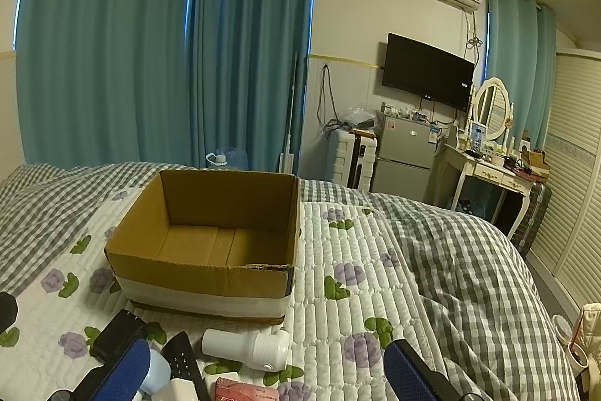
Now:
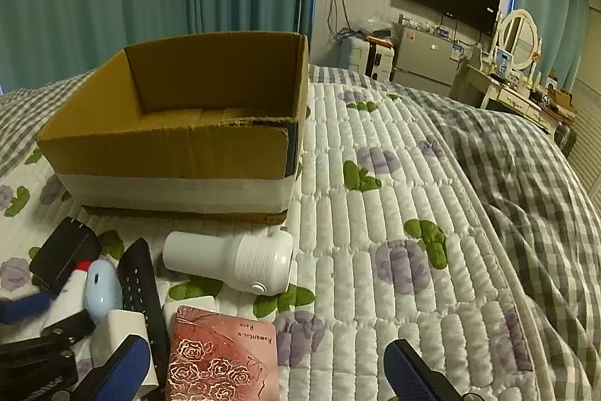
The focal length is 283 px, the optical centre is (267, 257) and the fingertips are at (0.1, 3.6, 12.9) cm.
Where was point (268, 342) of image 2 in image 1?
[274, 400]
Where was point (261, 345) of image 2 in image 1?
out of view
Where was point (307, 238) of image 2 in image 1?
[298, 334]
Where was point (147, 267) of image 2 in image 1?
[189, 352]
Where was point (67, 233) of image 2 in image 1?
[124, 322]
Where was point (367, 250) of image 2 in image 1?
[338, 341]
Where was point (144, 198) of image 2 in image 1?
[186, 304]
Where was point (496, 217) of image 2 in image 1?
[433, 308]
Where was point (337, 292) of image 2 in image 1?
[319, 369]
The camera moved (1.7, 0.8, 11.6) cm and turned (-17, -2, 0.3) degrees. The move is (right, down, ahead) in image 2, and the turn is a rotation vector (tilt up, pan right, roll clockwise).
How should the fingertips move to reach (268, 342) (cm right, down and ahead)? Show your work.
Match in image 1: (274, 400)
Lens distortion: too large to triangulate
Depth by eye ≈ 18.6 cm
Right of the camera ≈ 0.1 cm
Down from the camera ≈ 5.8 cm
From the fingertips = (right, down, depth) − fingertips = (0.1, 5.8, 18.6) − (0.1, 3.6, 12.9) = (0.0, 2.2, 5.7) cm
Would the fingertips close on that exact spot? no
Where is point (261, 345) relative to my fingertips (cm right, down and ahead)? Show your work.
Match in image 1: out of view, so can't triangulate
Depth by eye ≈ 18.2 cm
Right of the camera ≈ -0.4 cm
Down from the camera ≈ 5.9 cm
From the fingertips = (right, down, depth) − fingertips = (-0.4, 5.9, 18.2) − (0.1, 3.6, 12.9) = (-0.5, 2.3, 5.3) cm
Would the fingertips close on that exact spot? no
